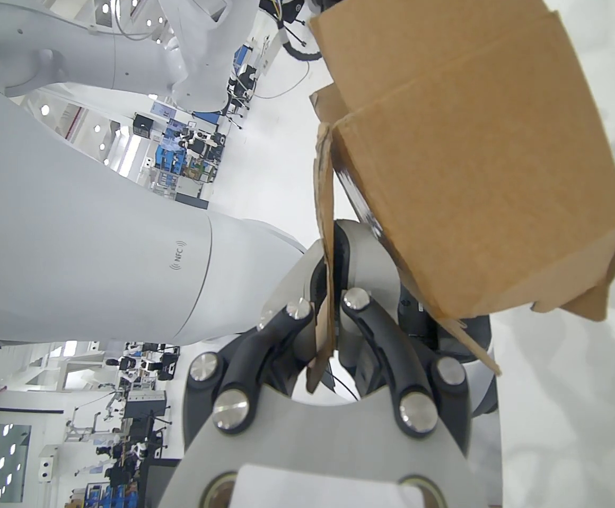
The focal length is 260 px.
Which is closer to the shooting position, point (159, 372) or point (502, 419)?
point (502, 419)

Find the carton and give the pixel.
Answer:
[466,172]

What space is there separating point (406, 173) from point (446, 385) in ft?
0.216

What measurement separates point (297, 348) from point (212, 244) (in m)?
0.318

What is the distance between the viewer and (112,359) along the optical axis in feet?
16.662

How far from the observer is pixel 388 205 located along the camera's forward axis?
90mm

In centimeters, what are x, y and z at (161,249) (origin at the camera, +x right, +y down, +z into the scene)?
(-18.1, -0.6, 32.5)

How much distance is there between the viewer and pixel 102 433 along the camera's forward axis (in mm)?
4690

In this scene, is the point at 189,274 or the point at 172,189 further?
the point at 172,189

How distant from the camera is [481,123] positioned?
0.263ft

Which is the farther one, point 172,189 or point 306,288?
point 172,189

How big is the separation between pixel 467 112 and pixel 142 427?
590.0 centimetres

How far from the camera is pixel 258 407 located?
6.3cm

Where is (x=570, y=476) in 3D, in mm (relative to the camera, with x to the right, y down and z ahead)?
(196, 168, 167)

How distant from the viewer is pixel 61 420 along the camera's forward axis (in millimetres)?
4470

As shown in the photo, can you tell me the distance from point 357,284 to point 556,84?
0.097 metres

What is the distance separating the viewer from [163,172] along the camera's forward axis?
4.837 meters

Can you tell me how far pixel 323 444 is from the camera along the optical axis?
0.056 metres
